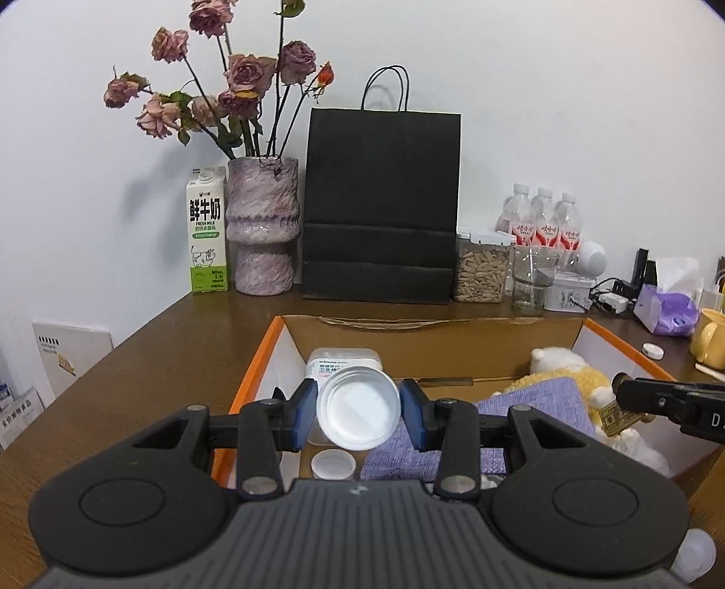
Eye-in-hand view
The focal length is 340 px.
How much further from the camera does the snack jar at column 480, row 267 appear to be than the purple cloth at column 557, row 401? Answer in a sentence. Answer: The snack jar at column 480, row 267 sits 0.370 m further back.
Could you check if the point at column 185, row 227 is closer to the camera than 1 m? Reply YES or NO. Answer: YES
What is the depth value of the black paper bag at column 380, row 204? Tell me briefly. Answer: Looks like 0.529 m.
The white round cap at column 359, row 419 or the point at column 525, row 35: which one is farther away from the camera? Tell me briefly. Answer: I think the point at column 525, row 35.
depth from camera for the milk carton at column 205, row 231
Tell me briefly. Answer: 0.555 m, roughly.
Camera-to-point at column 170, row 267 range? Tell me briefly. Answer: About 0.679 m from the camera.
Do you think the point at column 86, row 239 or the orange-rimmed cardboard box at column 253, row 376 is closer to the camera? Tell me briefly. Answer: The orange-rimmed cardboard box at column 253, row 376 is closer.
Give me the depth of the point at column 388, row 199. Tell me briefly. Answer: Roughly 0.527 m.
